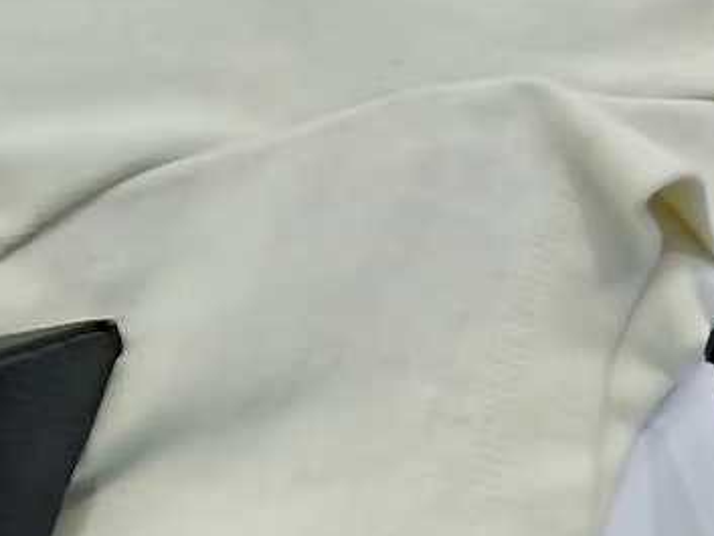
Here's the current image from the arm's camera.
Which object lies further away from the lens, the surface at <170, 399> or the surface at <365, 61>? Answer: I'd go with the surface at <365, 61>.
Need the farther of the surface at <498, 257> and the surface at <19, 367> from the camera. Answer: Farther: the surface at <498, 257>
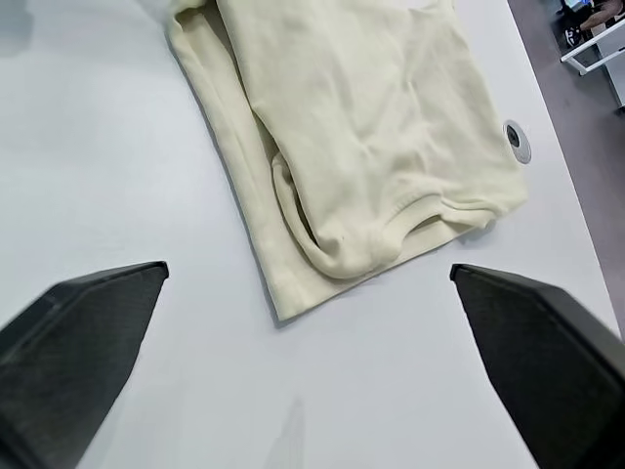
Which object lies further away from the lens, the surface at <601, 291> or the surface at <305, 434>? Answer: I'd go with the surface at <601, 291>.
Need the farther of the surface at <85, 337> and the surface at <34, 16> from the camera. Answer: Farther: the surface at <34, 16>
